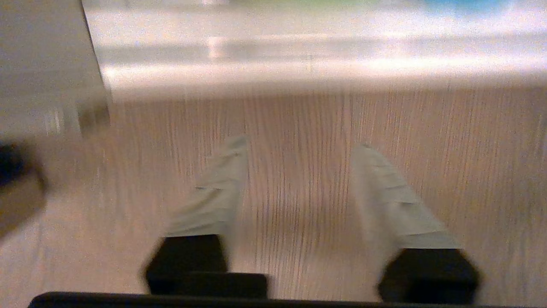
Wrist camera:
**Quick one: the spot at (x=333, y=50) or the spot at (x=458, y=119), which is farther out from the camera?**
I'd go with the spot at (x=458, y=119).

**So which is further, the spot at (x=109, y=193) or the spot at (x=439, y=199)?**
Probably the spot at (x=439, y=199).

**distance from the spot at (x=458, y=119) to the spot at (x=109, y=193)?**
I'd say 471 millimeters.

**Quick check: how far is the spot at (x=519, y=168) from the spot at (x=352, y=200)?**
Around 266 millimeters, point to point.

**Find the distance between the spot at (x=524, y=111) and the camera.**
Estimated at 386 millimeters.

**What's the camera's distance to the spot at (x=519, y=168)?**
About 417 millimeters from the camera.

